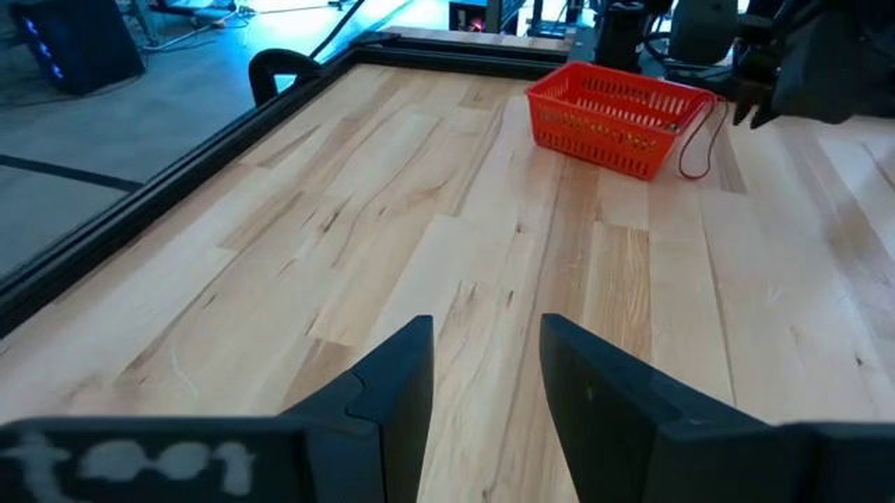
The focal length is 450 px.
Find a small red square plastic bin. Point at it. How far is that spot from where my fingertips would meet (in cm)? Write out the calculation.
Where the fingertips would meet: at (492, 336), depth ≈ 11.0 cm
Small red square plastic bin: at (632, 127), depth ≈ 39.2 cm
Ahead = object depth − fingertip depth = 39.2 − 11.0 = 28.2 cm
Right of the fingertips ≈ 14.8 cm
Down from the fingertips ≈ -13.1 cm
Distance = √(ahead² + right² + down²) = √(28.2² + 14.8² + (-13.1)²) = 34.4 cm
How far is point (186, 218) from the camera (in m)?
0.385
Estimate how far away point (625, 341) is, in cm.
28.7
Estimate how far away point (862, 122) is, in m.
0.509
